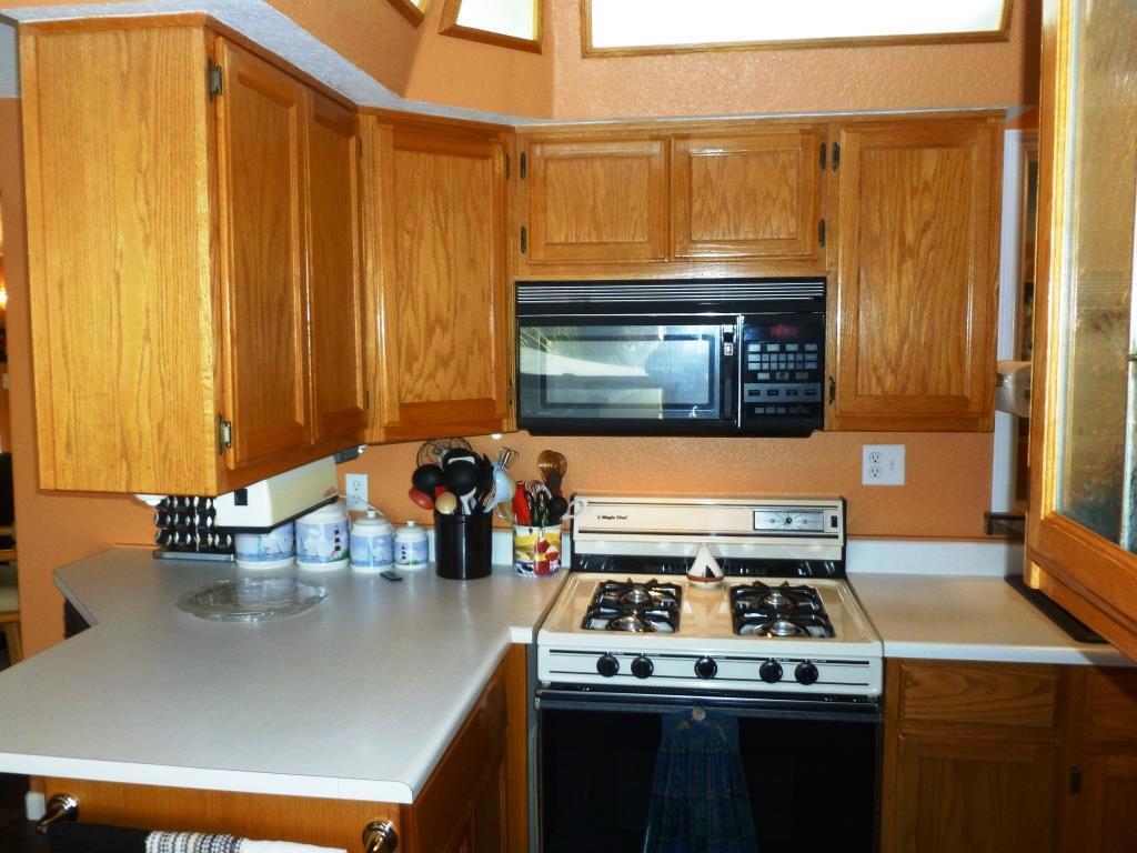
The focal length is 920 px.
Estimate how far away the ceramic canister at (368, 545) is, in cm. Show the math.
Edge pixels: (371, 510), (371, 572)
Actual span ≈ 18.1 cm
Span in the image = 572 − 510 = 62 px
Depth = focal length × actual span ÷ span in the image = 920 × 18.1 ÷ 62 = 268.6 cm
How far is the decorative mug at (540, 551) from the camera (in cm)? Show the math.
Edge pixels: (536, 526), (536, 576)
Actual span ≈ 14.4 cm
Span in the image = 576 − 526 = 50 px
Depth = focal length × actual span ÷ span in the image = 920 × 14.4 ÷ 50 = 265.0 cm
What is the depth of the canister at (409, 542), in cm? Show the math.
Edge pixels: (411, 520), (411, 570)
Actual span ≈ 14.8 cm
Span in the image = 570 − 520 = 50 px
Depth = focal length × actual span ÷ span in the image = 920 × 14.8 ÷ 50 = 272.3 cm
